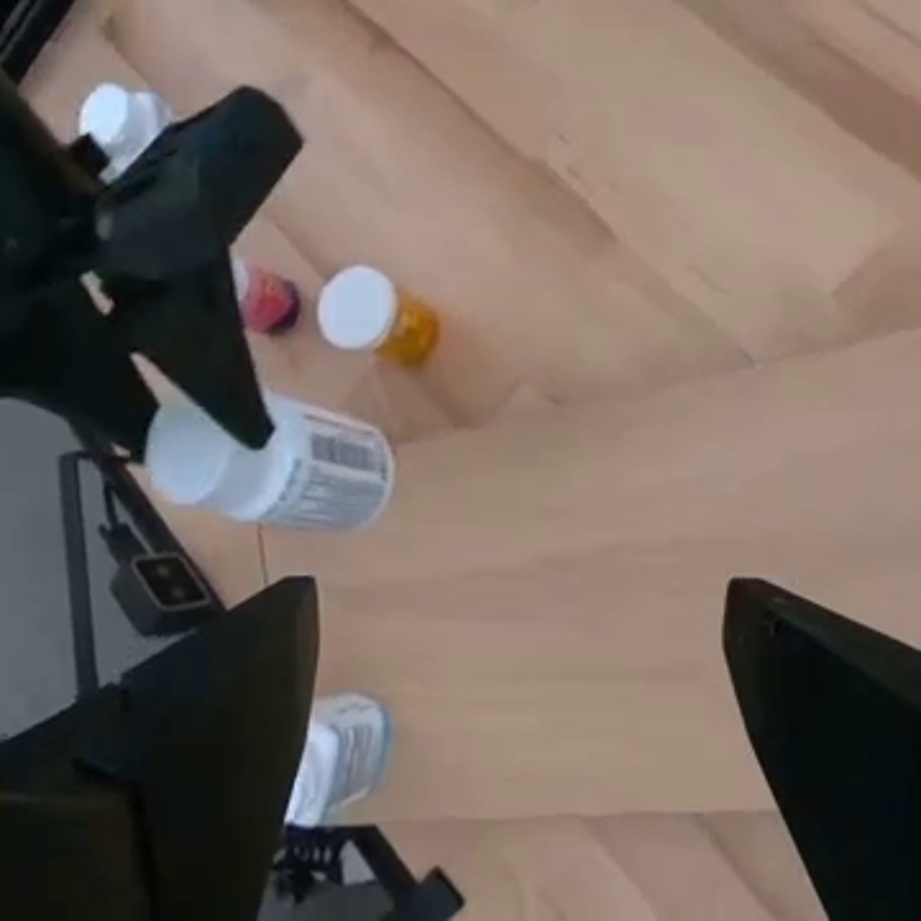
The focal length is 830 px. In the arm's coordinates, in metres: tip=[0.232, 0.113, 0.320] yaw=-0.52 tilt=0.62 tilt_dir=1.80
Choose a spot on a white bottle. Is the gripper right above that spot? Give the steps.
White bottle: at (313, 484)
Where the gripper would land: (757, 555)
Offset right in the image ≈ -0.143 m
Offset up in the image ≈ 0.028 m
Image right, in the arm's axes = (cos(yaw), sin(yaw)) = (cos(-0.52), sin(-0.52)) = (0.868, -0.497)
Image up, in the arm's axes = (-sin(yaw), cos(yaw)) = (0.497, 0.868)
Move = offset right * image right + offset up * image up = -0.143 * (0.868, -0.497) + 0.028 * (0.497, 0.868) = (-0.110, 0.095) m
Goal = tip + move = (0.232, 0.113) + (-0.110, 0.095) = (0.122, 0.208) m
Length of the move = sqrt((-0.110)^2 + 0.095^2) = 0.145 m
Lined up (within 0.02 m)? 0.145 >= 0.02, so no
